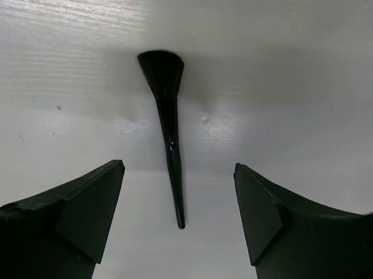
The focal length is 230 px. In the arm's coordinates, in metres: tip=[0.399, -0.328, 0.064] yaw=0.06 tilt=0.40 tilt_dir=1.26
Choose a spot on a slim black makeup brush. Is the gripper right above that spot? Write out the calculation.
Slim black makeup brush: at (169, 139)
Where the gripper would land: (172, 139)
Offset right in the image ≈ -0.002 m
Offset up in the image ≈ 0.000 m
Image right, in the arm's axes = (cos(yaw), sin(yaw)) = (cos(0.06), sin(0.06)) = (0.998, 0.060)
Image up, in the arm's axes = (-sin(yaw), cos(yaw)) = (-0.060, 0.998)
Move = offset right × image right + offset up × image up = -0.002 × (0.998, 0.060) + 0.000 × (-0.060, 0.998) = (-0.002, 0.000) m
Target = tip + move = (0.399, -0.328) + (-0.002, 0.000) = (0.397, -0.328) m
Distance to move = √((-0.002)² + 0.000²) = 0.002 m
Lined up (within 0.02 m)? 0.002 < 0.02, so yes
